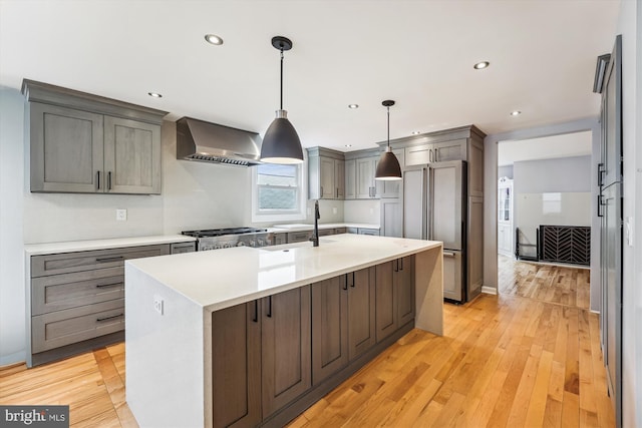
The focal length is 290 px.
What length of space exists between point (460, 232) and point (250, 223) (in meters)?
2.97

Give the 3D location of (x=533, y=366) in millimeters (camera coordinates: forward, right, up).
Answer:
(2318, 1708, -1227)

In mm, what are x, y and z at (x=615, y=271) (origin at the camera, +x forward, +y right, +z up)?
(1568, 1603, -311)

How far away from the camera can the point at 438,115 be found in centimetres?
336

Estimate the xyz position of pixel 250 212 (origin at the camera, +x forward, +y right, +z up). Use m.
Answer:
(4.36, -1.07, 0.02)

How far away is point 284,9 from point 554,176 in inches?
291

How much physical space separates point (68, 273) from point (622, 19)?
13.5ft

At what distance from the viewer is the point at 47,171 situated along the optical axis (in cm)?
253

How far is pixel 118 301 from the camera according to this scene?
2727 millimetres

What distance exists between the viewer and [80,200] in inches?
114

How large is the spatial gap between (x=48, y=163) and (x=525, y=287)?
6.18m

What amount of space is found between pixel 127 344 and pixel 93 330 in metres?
1.16

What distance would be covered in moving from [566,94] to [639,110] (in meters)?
2.08

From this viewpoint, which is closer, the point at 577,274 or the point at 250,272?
the point at 250,272

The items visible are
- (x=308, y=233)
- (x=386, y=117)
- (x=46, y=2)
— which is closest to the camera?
(x=46, y=2)

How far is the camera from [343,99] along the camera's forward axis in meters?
2.91

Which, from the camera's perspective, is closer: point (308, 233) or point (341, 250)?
point (341, 250)

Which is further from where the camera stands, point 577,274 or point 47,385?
point 577,274

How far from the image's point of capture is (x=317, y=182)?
16.7ft

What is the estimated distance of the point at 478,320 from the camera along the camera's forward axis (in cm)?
326

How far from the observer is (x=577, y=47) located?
1948 mm

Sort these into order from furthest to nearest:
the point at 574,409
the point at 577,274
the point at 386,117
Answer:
the point at 577,274
the point at 386,117
the point at 574,409

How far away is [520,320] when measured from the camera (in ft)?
10.6
